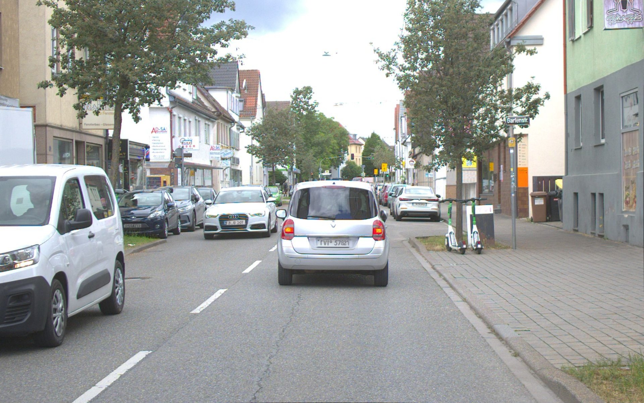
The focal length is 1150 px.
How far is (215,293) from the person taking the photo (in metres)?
16.3

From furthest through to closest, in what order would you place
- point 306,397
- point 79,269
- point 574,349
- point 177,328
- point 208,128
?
point 208,128 > point 177,328 > point 79,269 > point 574,349 > point 306,397

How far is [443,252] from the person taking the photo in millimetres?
25370

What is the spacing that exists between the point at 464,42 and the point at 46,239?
59.6 ft

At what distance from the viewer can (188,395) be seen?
8363mm

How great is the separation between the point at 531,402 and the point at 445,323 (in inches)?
184

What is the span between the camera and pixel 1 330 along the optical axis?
34.7ft

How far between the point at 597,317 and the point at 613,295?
273cm

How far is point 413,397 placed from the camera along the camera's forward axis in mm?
8413

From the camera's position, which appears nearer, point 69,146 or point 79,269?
point 79,269

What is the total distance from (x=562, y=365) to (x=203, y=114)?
59.9 m

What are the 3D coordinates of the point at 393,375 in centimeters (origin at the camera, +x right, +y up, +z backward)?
(61, -146, -946)

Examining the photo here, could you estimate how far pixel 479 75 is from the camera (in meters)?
27.1

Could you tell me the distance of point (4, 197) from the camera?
11968 millimetres

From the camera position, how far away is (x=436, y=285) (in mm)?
17700

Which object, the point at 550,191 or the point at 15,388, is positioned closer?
the point at 15,388

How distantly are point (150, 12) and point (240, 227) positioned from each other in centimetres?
735

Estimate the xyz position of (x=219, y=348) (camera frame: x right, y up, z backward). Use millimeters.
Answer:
(-944, -1404, -10794)

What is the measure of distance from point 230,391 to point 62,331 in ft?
10.7

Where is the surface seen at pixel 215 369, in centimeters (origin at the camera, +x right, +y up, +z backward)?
(-89, -144, -971)

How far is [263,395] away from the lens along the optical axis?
838 cm

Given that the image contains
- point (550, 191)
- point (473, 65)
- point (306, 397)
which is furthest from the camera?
point (550, 191)

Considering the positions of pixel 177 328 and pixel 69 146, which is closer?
pixel 177 328
